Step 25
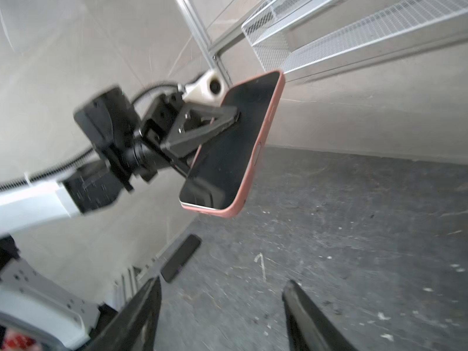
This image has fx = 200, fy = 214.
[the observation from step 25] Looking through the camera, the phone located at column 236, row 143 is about 17.4 cm away.
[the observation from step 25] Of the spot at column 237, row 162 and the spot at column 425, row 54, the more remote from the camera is the spot at column 425, row 54.
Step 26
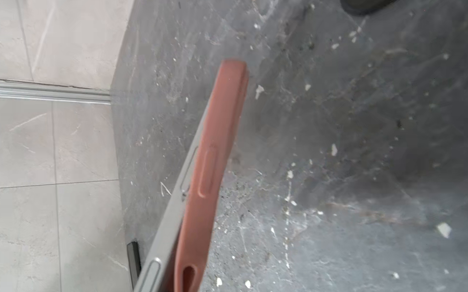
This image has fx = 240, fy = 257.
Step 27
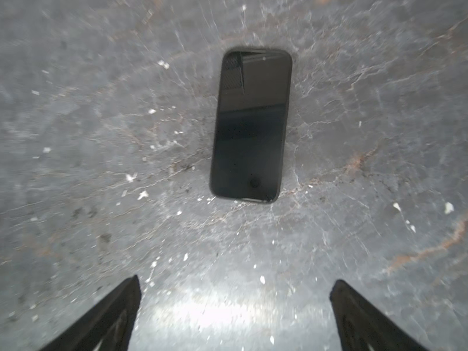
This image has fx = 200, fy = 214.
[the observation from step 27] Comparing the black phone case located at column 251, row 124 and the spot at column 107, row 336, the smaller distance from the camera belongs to the spot at column 107, row 336.
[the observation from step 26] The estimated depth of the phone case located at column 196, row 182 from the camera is 8.4 cm.
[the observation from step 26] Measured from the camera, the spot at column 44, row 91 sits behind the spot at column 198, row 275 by 61.0 cm.
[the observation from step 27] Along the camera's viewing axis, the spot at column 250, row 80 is 20.9 cm out.
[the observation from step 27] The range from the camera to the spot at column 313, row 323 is 19.9 cm.
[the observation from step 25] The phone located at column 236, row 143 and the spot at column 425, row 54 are 43.4 cm apart.
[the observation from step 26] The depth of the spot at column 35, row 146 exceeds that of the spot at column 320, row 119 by 45.8 cm.
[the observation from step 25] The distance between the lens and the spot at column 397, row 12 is 32.6 cm.
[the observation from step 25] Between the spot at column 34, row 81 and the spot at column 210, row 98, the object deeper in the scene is the spot at column 34, row 81.
